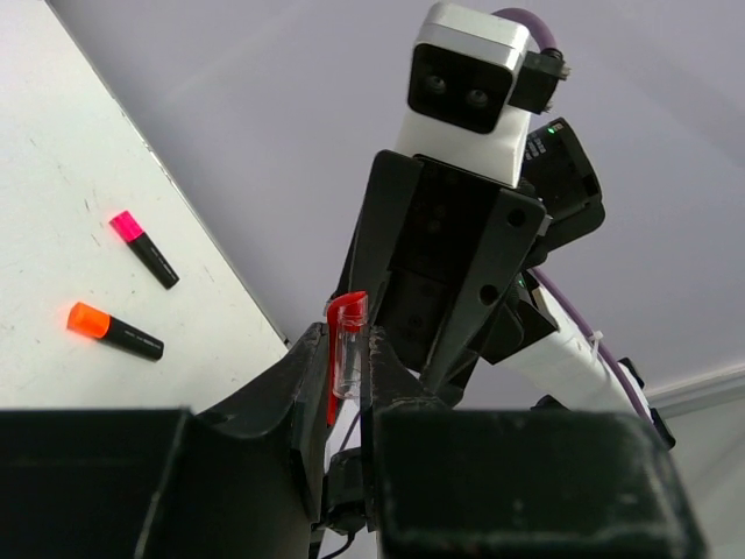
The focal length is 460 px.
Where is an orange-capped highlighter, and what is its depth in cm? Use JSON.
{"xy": [86, 320], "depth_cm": 44.2}
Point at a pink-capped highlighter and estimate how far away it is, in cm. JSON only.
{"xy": [125, 226], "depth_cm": 53.8}
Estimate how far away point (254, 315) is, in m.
0.722
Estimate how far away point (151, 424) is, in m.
0.034
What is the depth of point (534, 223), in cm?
18.5
